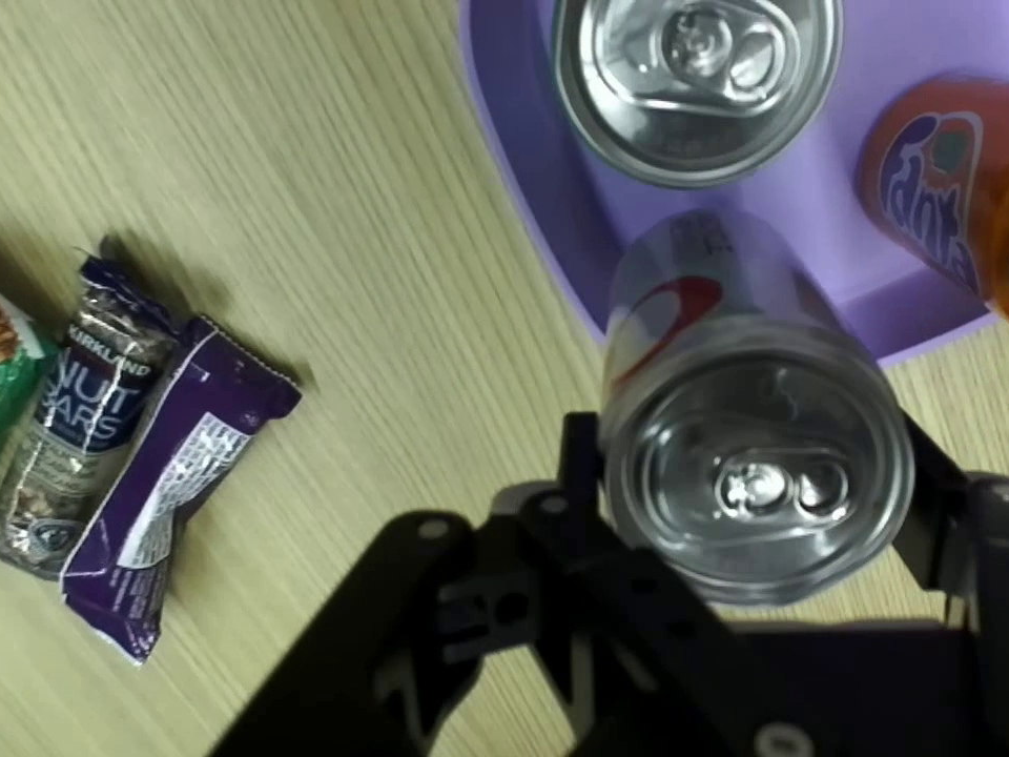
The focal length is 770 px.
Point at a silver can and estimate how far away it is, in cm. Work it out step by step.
Location: (695, 77)
Endpoints: (560, 94), (826, 94)
Apparent size = 826 - 560 = 266 px
Physical size ~ 5.3 cm
Depth = focal length * physical size / apparent size = 770 * 5.3 / 266 = 15.3 cm
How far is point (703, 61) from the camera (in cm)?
14.9
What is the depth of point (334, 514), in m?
0.317
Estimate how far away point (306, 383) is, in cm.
29.4
